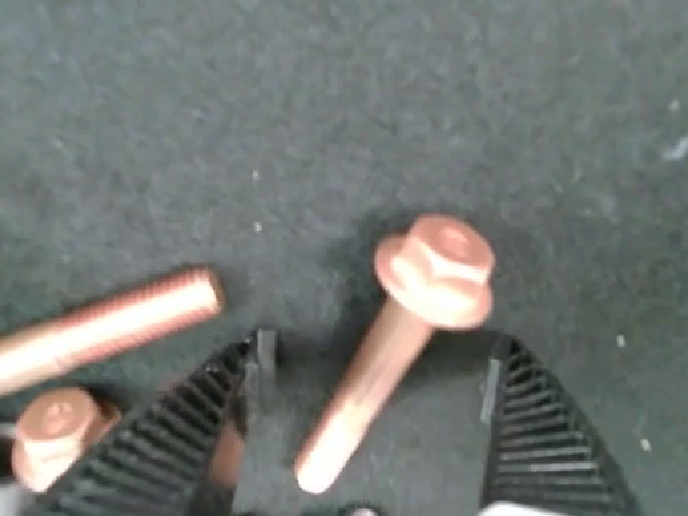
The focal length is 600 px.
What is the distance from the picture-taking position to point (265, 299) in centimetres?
13.1

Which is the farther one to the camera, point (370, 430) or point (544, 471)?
point (370, 430)

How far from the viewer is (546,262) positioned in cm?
12.7

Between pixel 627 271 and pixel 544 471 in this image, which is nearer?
pixel 544 471

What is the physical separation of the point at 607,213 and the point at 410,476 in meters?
0.083

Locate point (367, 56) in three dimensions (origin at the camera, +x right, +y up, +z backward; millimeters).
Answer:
(4, 36, -108)

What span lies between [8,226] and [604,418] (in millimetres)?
142

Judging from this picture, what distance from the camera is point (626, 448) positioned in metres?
0.151

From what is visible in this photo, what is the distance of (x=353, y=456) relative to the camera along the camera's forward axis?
6.04 inches

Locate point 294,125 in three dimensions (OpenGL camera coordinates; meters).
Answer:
(-0.009, 0.025, -0.113)

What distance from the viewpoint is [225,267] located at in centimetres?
12.8

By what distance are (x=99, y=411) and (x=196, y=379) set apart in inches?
1.61

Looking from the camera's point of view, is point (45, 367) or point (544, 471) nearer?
point (544, 471)

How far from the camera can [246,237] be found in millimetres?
124

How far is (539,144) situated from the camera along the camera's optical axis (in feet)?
0.380

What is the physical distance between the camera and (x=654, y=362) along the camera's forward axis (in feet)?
0.457

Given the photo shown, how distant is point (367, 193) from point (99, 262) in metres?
0.059

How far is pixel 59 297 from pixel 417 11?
9.5 centimetres

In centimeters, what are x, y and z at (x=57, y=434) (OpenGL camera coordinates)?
(-6.3, -3.9, -13.1)

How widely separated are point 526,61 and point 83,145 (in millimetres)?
84

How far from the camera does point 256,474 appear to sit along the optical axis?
157mm
